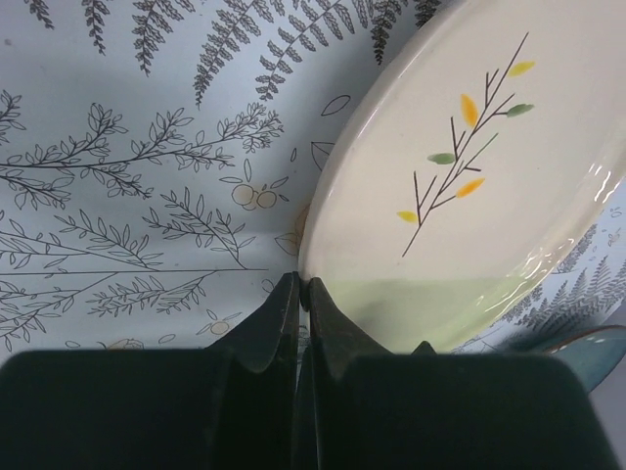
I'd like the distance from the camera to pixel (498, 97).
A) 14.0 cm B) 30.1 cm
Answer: A)
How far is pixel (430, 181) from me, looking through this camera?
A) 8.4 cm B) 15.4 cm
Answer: B)
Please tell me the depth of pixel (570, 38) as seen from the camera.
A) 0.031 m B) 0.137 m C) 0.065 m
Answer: B)
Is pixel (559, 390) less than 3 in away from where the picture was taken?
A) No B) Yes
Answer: B)
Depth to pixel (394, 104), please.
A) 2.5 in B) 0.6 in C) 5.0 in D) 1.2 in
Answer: C)
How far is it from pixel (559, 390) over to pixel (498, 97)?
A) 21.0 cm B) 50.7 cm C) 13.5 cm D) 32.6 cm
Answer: C)
